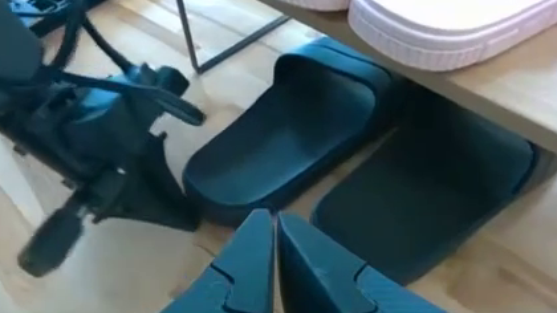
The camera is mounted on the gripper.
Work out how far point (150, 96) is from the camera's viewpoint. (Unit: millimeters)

282 mm

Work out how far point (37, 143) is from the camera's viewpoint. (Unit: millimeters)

269 mm

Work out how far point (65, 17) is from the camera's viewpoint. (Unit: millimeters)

570 mm

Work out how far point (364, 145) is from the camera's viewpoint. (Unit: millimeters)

378 mm

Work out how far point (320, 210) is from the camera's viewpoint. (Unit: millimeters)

321 mm

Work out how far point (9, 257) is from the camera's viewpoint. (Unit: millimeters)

343 mm

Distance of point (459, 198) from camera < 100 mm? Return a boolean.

false

